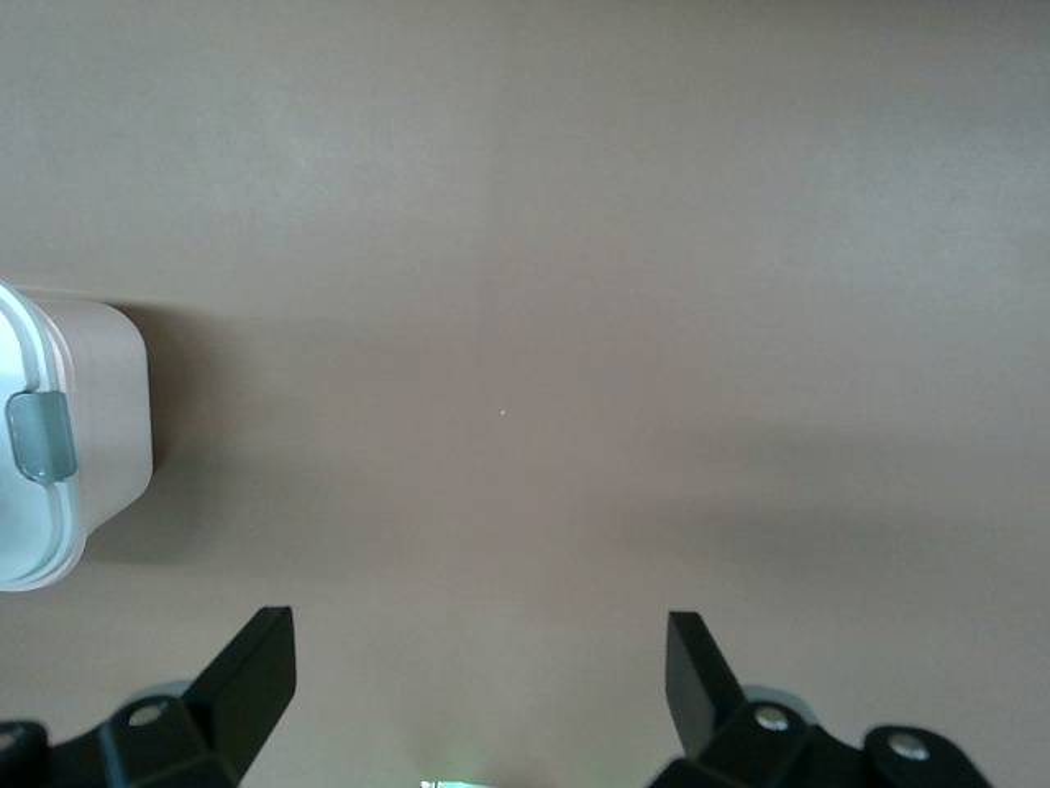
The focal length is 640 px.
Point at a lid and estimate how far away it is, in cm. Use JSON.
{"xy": [41, 540], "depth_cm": 44.9}
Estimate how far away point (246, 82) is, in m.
0.540
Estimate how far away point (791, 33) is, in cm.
51.7
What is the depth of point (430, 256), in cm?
56.5
